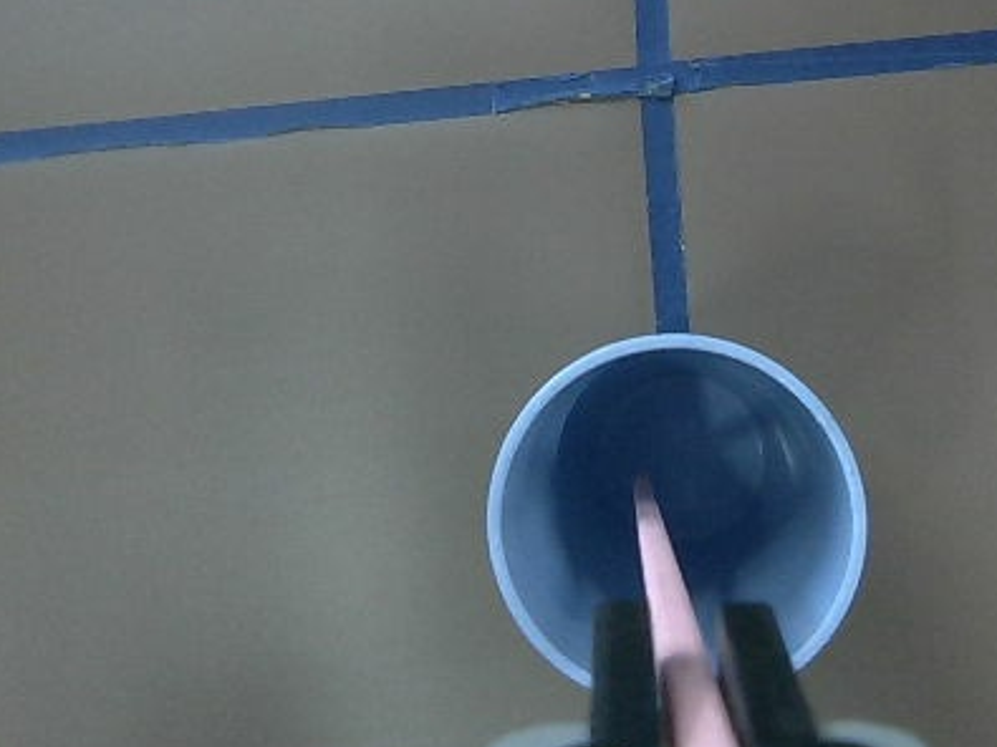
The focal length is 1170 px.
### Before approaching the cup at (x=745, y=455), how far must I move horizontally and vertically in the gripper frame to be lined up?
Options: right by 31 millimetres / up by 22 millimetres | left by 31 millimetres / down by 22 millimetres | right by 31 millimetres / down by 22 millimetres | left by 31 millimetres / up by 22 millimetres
right by 31 millimetres / down by 22 millimetres

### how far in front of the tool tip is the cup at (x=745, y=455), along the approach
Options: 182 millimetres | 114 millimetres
182 millimetres

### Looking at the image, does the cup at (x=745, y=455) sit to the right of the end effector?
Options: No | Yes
Yes

